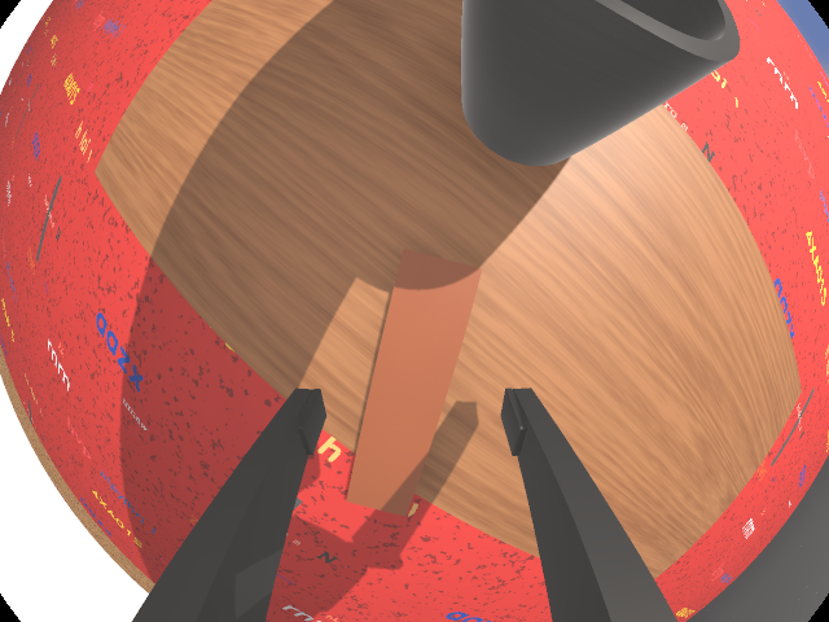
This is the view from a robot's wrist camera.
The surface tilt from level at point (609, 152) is 0°.
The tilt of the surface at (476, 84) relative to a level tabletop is 86°.
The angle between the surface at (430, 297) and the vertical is 90°.
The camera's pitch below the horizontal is 82°.
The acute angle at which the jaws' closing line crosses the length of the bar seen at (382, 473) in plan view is 75°.
